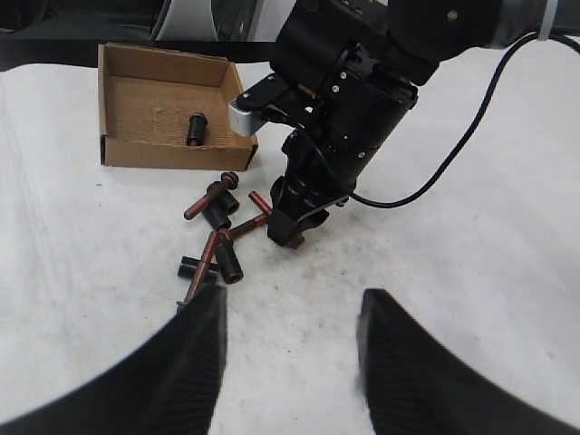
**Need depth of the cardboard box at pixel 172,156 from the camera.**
It's roughly 45.1 cm from the lens.

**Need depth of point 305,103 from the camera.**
It's roughly 33.9 cm from the lens.

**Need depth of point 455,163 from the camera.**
It's roughly 64.0 cm from the lens.

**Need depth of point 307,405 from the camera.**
It's roughly 35.2 cm from the lens.

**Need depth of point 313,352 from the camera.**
It's roughly 38.2 cm from the lens.

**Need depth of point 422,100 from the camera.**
It's roughly 73.5 cm from the lens.

